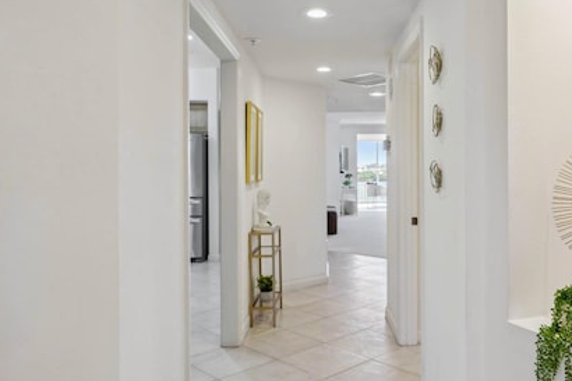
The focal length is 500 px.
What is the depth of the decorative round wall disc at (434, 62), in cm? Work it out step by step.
Opposite edges: (434, 45), (434, 84)
Actual size ≈ 18.6 cm
Size in pixels = 84 − 45 = 39 px
Distance from the camera = focal length × actual size ÷ size in pixels = 500 × 18.6 ÷ 39 = 238.5 cm
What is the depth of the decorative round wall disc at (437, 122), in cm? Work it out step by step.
Opposite edges: (437, 104), (436, 136)
Actual size ≈ 15.3 cm
Size in pixels = √((437 − 436)² + (136 − 104)²) = 32 px
Distance from the camera = focal length × actual size ÷ size in pixels = 500 × 15.3 ÷ 32 = 239.1 cm
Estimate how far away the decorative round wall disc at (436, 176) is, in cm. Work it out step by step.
Opposite edges: (434, 160), (437, 192)
Actual size ≈ 15.6 cm
Size in pixels = √((437 − 434)² + (192 − 160)²) = 32 px
Distance from the camera = focal length × actual size ÷ size in pixels = 500 × 15.6 ÷ 32 = 243.8 cm
